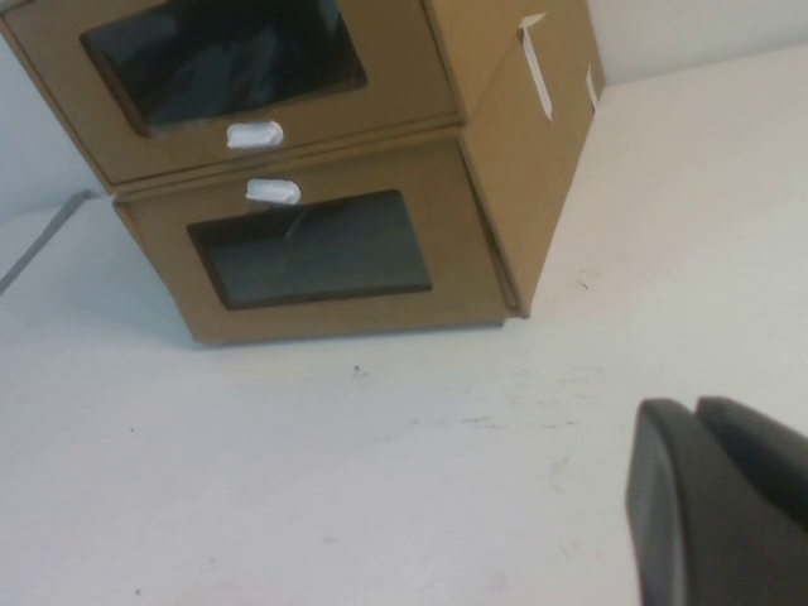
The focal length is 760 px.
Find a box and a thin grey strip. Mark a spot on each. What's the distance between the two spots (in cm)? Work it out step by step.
Box: at (417, 230), depth ≈ 48.9 cm
Thin grey strip: at (80, 198), depth ≈ 113.1 cm
Offset in the image plane ≈ 49.0 cm
Depth offset = 113.1 − 48.9 = 64.2 cm
Straight-line distance = √(offset in the image plane² + depth offset²) = √(49.0² + 64.2²) = 80.8 cm
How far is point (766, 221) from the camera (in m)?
0.502
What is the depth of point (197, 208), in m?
0.547
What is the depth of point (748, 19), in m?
0.679
